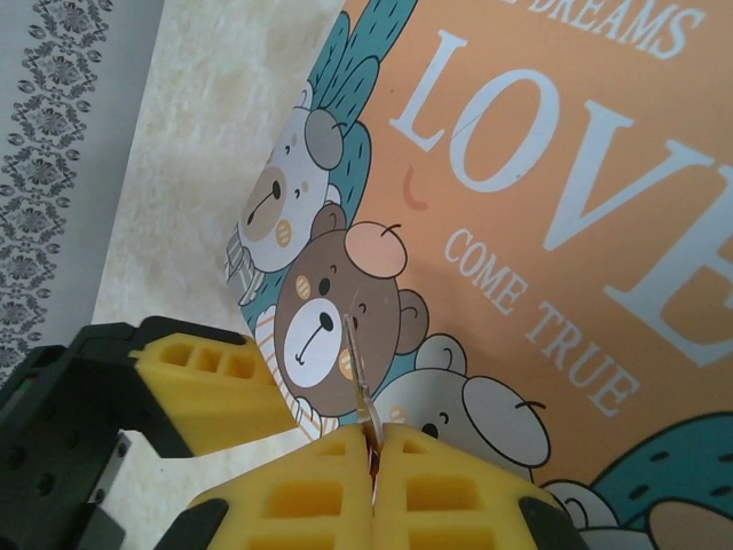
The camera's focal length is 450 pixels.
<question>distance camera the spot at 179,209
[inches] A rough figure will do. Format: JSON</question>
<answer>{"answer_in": 15}</answer>
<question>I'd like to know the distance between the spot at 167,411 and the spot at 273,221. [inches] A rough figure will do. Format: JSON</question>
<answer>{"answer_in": 3}</answer>
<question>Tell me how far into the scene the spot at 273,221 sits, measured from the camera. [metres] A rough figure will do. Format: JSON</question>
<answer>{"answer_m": 0.15}</answer>
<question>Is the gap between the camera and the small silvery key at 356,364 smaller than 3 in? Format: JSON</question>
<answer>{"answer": false}</answer>
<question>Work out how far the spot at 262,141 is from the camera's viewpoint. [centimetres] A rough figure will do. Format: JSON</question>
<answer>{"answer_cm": 30}</answer>
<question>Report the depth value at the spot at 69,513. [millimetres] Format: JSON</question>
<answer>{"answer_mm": 146}</answer>
